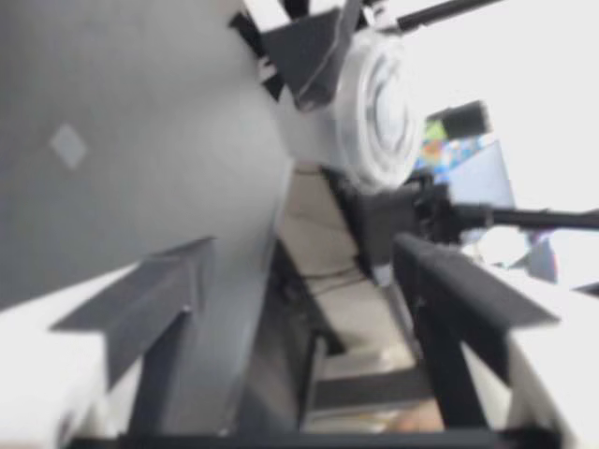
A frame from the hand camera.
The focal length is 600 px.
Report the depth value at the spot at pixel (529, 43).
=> The spot at pixel (529, 43) is at a depth of 1.459 meters.
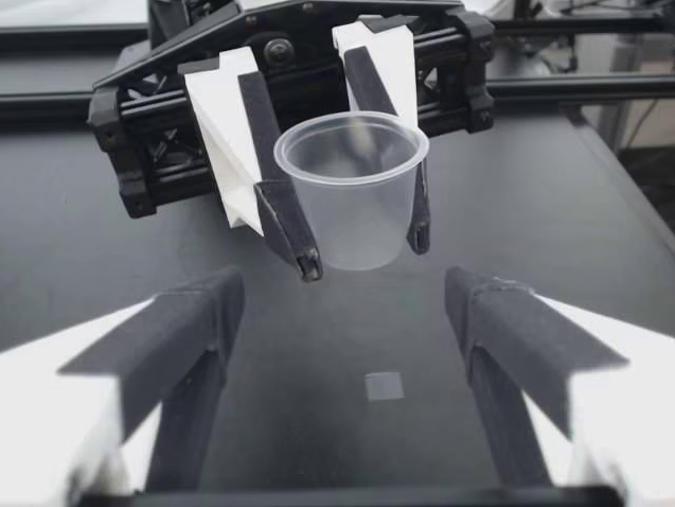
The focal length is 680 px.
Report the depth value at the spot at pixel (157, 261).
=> The spot at pixel (157, 261) is at a depth of 0.430 meters.
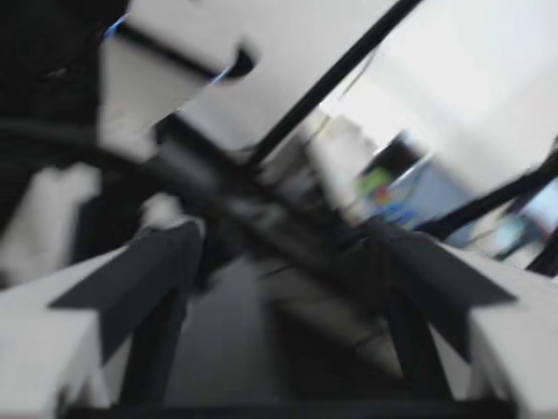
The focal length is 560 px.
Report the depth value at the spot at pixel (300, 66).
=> The spot at pixel (300, 66) is at a depth of 0.980 meters.
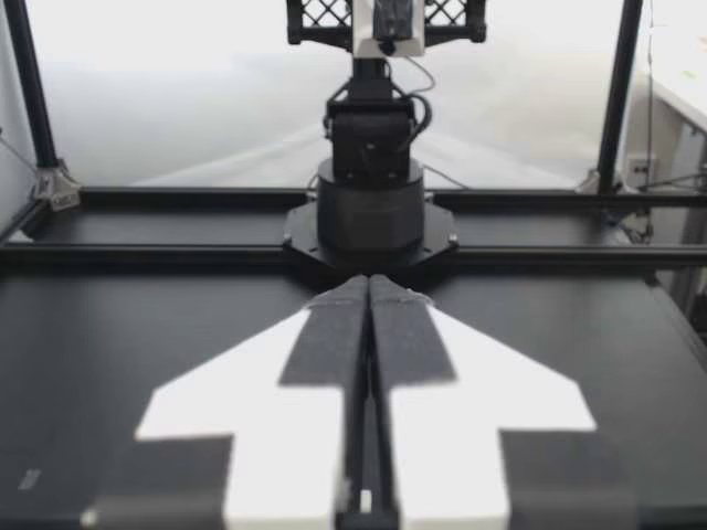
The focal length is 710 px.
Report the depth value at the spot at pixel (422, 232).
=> The spot at pixel (422, 232) is at a depth of 0.754 meters.
